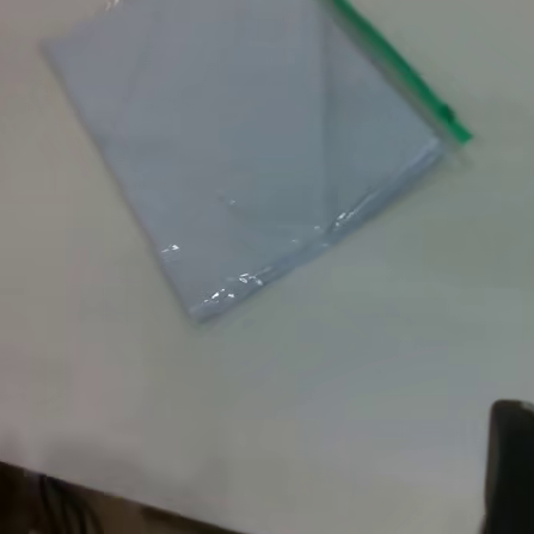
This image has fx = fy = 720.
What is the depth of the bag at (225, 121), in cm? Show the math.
True size ≈ 23.7 cm
Endpoints: (119, 187), (374, 30)
Apparent size = √((374 − 119)² + (187 − 30)²) = 299 px
Distance from the camera = focal length × true size / apparent size = 720 × 23.7 / 299 = 57.1 cm
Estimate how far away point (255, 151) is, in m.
0.557
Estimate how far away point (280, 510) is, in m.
0.451
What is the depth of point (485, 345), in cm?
47.5
